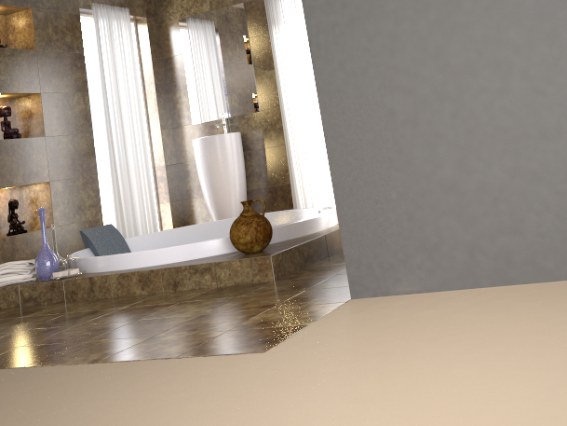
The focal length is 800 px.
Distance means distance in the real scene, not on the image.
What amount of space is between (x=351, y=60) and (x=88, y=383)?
149 cm

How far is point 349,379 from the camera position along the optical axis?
224cm

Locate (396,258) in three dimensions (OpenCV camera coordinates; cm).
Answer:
(43, 17, 324)

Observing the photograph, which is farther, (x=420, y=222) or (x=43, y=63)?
(x=43, y=63)

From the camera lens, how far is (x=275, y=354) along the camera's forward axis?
2.66 m

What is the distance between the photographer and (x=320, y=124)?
24.4 ft

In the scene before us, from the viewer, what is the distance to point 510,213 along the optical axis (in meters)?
3.02

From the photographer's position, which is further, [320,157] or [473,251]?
[320,157]

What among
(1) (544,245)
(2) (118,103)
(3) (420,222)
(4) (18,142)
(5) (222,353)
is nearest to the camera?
(5) (222,353)

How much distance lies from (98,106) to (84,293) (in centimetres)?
384

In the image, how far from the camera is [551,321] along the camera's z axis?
8.03 ft

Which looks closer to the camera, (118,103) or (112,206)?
(118,103)

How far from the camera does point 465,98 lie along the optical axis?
3.03 metres

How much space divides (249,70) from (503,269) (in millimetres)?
5041

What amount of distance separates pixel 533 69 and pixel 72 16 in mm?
5093

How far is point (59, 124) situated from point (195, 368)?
4558 millimetres

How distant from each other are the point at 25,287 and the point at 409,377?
10.9ft

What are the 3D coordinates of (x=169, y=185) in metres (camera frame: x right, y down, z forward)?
(-1.11, -0.28, 8.10)

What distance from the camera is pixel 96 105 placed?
822 cm

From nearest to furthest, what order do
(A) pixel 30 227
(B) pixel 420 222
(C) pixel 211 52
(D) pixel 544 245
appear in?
(D) pixel 544 245, (B) pixel 420 222, (A) pixel 30 227, (C) pixel 211 52

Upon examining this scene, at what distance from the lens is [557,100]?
113 inches

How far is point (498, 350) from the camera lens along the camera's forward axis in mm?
2253

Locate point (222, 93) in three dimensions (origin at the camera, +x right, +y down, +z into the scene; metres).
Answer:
(-0.60, -1.14, 7.89)
